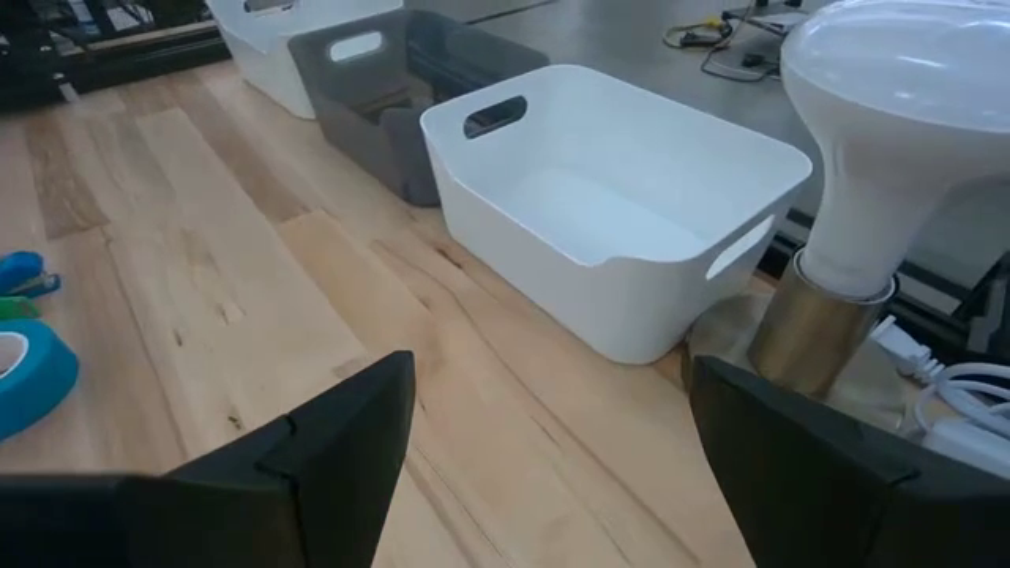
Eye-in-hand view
the white bin at pixel (616,199) breadth: 21 centimetres
shallower of the white bin at pixel (616,199) and the blue tape roll: the blue tape roll
